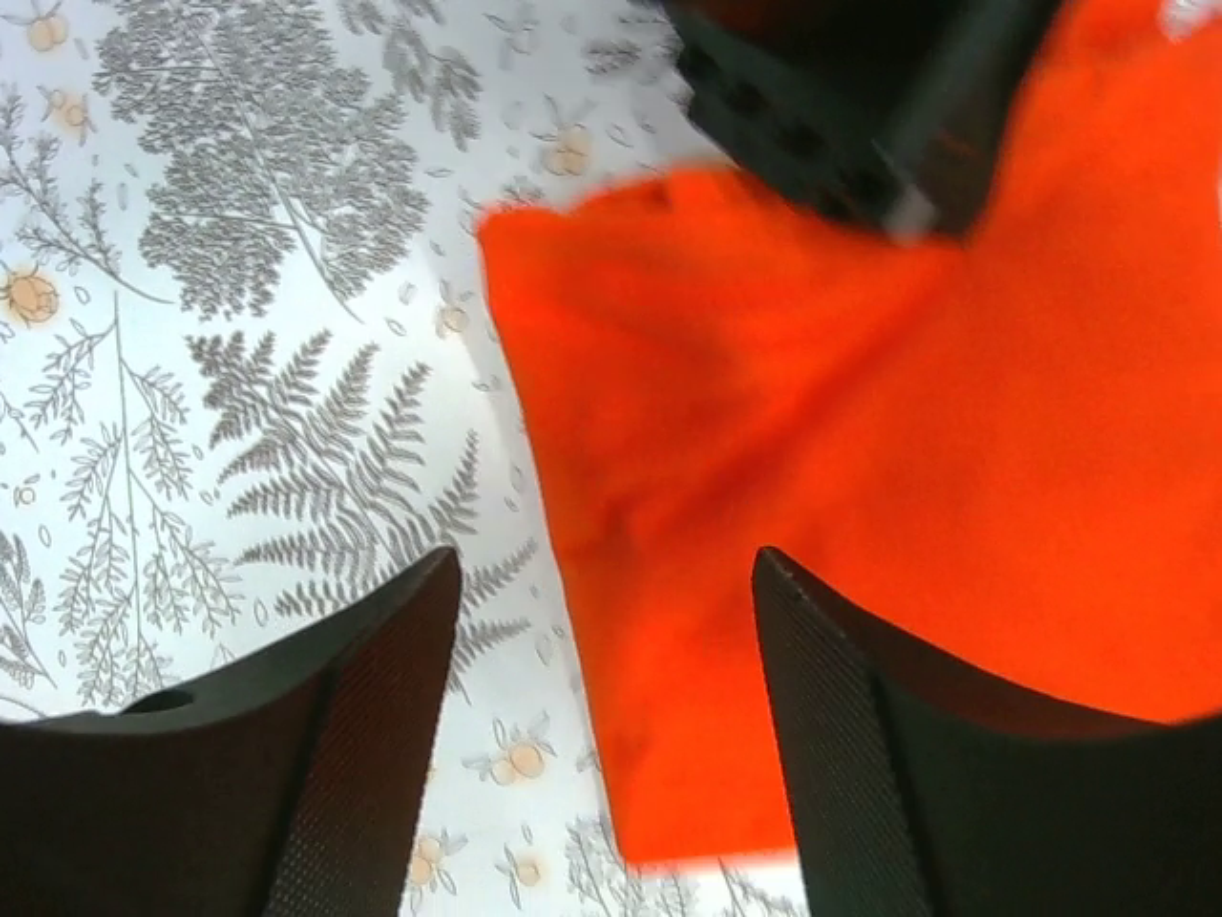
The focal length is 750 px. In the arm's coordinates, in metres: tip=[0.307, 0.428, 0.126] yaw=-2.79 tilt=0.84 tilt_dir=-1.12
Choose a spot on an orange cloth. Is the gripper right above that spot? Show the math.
Orange cloth: at (974, 430)
Spot straight below the gripper: (638, 517)
Error right in the picture ≈ 0.100 m
Error up in the picture ≈ 0.027 m
Picture right, in the arm's axes = (cos(yaw), sin(yaw)) = (cos(-2.79), sin(-2.79)) = (-0.939, -0.344)
Picture up, in the arm's axes = (-sin(yaw), cos(yaw)) = (0.344, -0.939)
Move = error right × picture right + error up × picture up = 0.100 × (-0.939, -0.344) + 0.027 × (0.344, -0.939) = (-0.085, -0.060) m
Target = tip + move = (0.307, 0.428) + (-0.085, -0.060) = (0.222, 0.368) m
Length of the move = √((-0.085)² + (-0.060)²) = 0.104 m
Lined up (within 0.02 m)? 0.104 ≥ 0.02, so no
